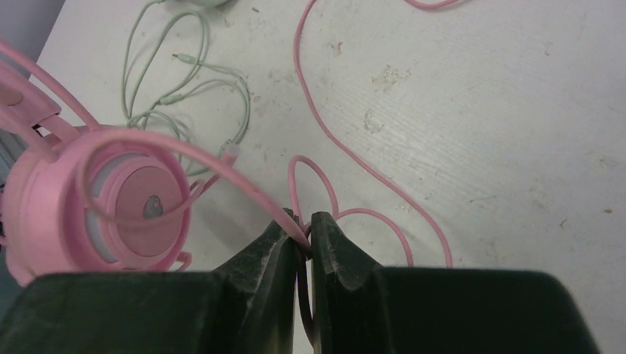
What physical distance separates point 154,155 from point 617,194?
0.33 meters

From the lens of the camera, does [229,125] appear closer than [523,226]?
No

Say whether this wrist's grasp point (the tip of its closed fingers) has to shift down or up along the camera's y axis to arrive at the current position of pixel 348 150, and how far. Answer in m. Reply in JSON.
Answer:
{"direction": "up", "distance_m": 0.044}

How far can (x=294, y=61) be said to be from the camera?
13.97 inches

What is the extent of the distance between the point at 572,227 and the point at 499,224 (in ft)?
0.16

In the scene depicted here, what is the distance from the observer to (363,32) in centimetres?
32.7

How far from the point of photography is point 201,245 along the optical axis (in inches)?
15.12

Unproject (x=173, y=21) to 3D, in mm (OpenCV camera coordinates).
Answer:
(-190, -215, 438)

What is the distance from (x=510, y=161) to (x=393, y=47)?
0.15 metres

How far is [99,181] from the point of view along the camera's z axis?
165 millimetres

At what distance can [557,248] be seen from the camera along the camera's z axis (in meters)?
0.24

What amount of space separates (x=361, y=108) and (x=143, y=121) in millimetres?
308

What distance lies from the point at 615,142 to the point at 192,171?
41.1cm

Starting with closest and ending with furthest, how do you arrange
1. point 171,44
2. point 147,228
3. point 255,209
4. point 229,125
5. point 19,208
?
point 19,208, point 147,228, point 255,209, point 229,125, point 171,44

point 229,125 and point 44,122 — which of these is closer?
point 44,122

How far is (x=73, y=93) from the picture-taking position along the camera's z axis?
1.705 ft

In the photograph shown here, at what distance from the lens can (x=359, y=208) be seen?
0.31 meters

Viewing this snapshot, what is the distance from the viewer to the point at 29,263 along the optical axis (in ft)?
0.52

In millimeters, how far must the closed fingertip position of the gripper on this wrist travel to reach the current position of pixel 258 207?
216

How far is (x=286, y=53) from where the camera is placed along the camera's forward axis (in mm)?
362

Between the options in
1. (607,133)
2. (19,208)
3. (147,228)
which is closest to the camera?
(19,208)

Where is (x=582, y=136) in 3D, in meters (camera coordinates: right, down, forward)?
(0.211, -0.031, 0.246)

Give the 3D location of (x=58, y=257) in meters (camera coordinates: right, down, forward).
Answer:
(-0.123, 0.039, 0.154)

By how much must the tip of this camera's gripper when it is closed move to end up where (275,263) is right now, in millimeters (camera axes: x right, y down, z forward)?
(-6, 4, -66)

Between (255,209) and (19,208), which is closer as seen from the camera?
(19,208)

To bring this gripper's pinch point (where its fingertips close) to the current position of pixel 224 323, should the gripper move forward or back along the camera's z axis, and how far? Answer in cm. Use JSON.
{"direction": "back", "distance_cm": 11.0}

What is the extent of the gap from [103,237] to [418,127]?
0.26 m
